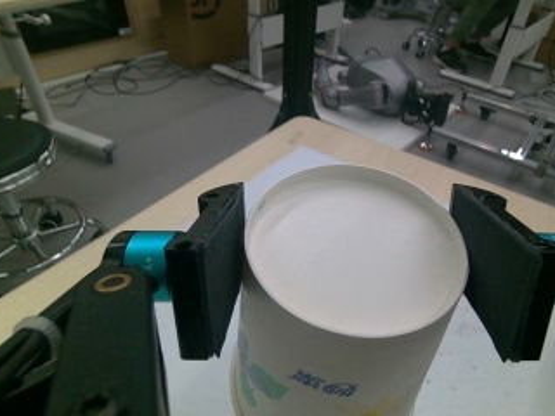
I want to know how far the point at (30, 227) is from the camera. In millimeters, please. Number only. 1108
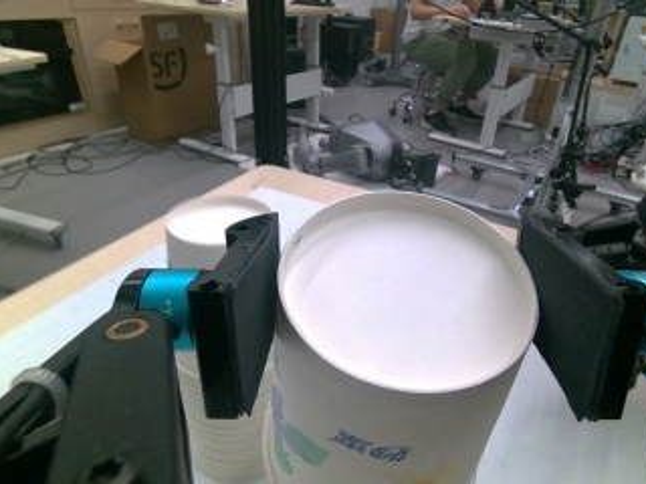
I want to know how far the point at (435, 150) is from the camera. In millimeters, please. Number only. 2592
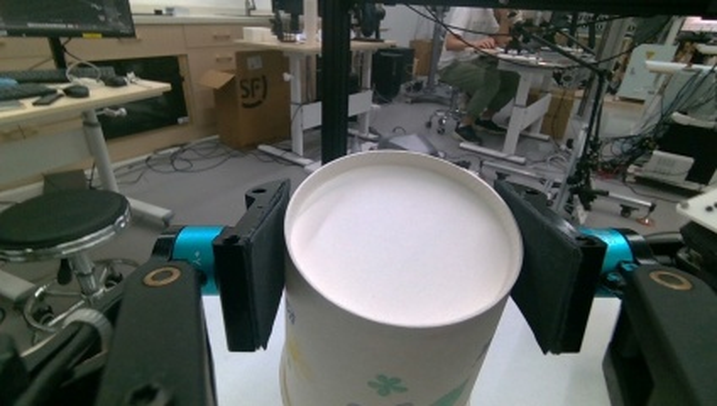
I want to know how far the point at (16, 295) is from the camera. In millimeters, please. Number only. 1181
